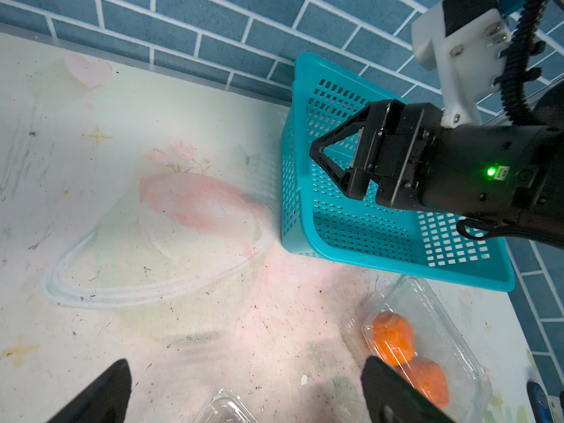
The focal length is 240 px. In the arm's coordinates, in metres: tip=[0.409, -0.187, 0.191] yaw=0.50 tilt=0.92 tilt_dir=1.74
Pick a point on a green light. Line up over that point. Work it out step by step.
Green light: at (491, 171)
Where the gripper would land: (180, 340)
Gap right in the picture ≈ 0.127 m
Gap up in the picture ≈ 0.087 m
Picture right, in the arm's axes = (cos(yaw), sin(yaw)) = (cos(0.50), sin(0.50)) = (0.878, 0.479)
Picture up, in the arm's axes = (-sin(yaw), cos(yaw)) = (-0.479, 0.878)
Move = gap right × picture right + gap up × picture up = 0.127 × (0.878, 0.479) + 0.087 × (-0.479, 0.878) = (0.070, 0.137) m
Goal = tip + move = (0.409, -0.187) + (0.070, 0.137) = (0.479, -0.050) m
Length of the move = √(0.070² + 0.137²) = 0.154 m
Lined up before the move (within 0.02 m)? 0.154 ≥ 0.02, so no
